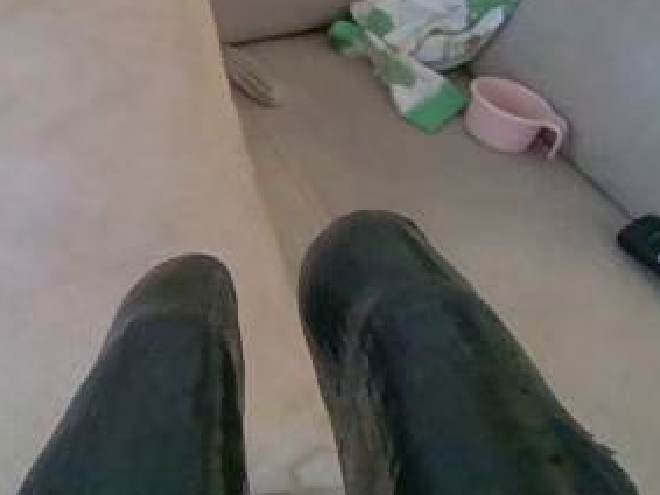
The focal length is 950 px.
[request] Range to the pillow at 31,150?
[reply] ~56.4 cm
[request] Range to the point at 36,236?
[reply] ~53.5 cm
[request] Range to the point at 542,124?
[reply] ~89.2 cm
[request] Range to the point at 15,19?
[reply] ~61.3 cm
